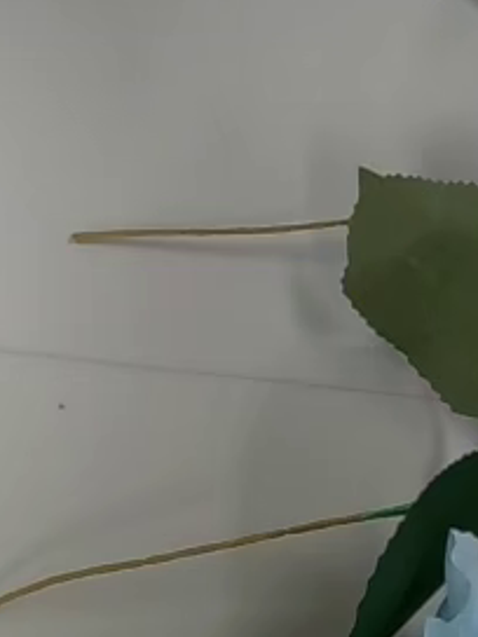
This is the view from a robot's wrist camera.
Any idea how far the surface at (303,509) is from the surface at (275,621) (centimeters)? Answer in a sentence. Between the surface at (303,509) and the surface at (275,621), the distance is 4.4 cm.
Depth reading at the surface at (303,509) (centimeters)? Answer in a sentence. The surface at (303,509) appears at a camera distance of 35.0 cm.
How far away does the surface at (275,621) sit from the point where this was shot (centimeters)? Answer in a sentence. Along the camera's viewing axis, the surface at (275,621) is 33.4 cm out.
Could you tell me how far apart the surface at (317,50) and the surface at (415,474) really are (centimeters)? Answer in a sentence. The distance of the surface at (317,50) from the surface at (415,474) is about 20.2 cm.
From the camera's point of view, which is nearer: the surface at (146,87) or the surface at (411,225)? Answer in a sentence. Between the surface at (146,87) and the surface at (411,225), the lens is nearest to the surface at (411,225).
